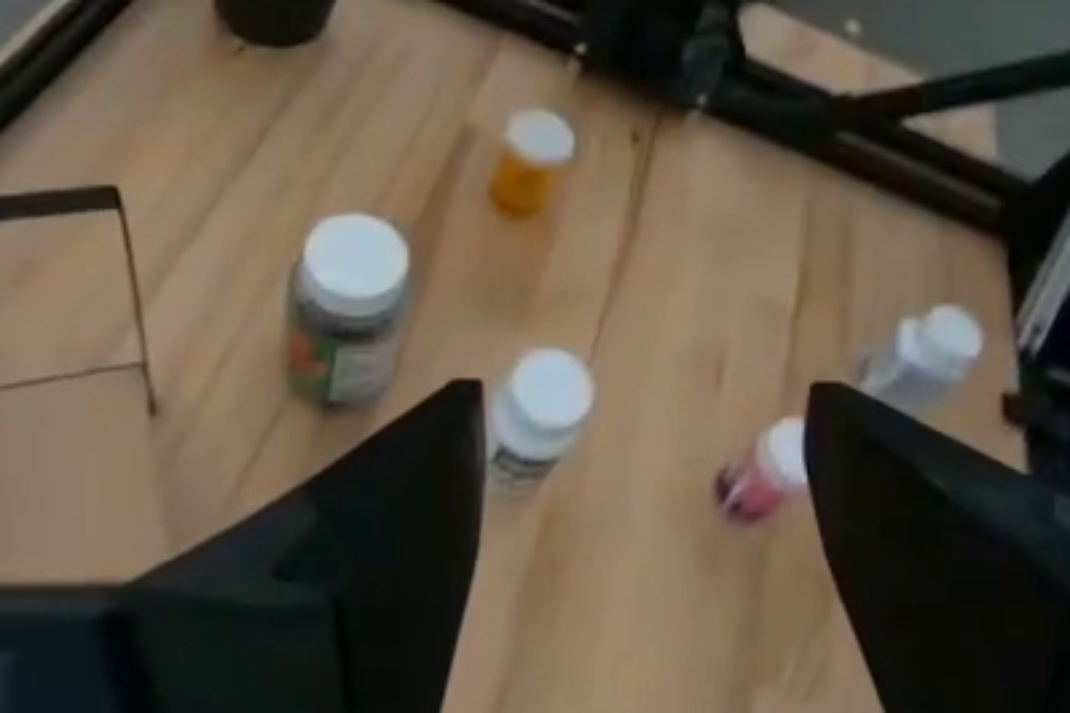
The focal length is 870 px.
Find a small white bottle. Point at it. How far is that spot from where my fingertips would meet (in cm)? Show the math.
Where the fingertips would meet: at (660, 429), depth ~ 11.0 cm
Small white bottle: at (540, 406), depth ~ 43.1 cm
Forward = object depth - fingertip depth = 43.1 - 11.0 = 32.1 cm
Right of the fingertips ~ -3.0 cm
Down from the fingertips ~ 4.5 cm
Total distance = sqrt(forward**2 + right**2 + down**2) = sqrt(32.1**2 + (-3.0)**2 + 4.5**2) = 32.6 cm
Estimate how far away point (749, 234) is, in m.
0.678
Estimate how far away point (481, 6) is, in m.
0.716
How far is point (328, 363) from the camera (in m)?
0.446
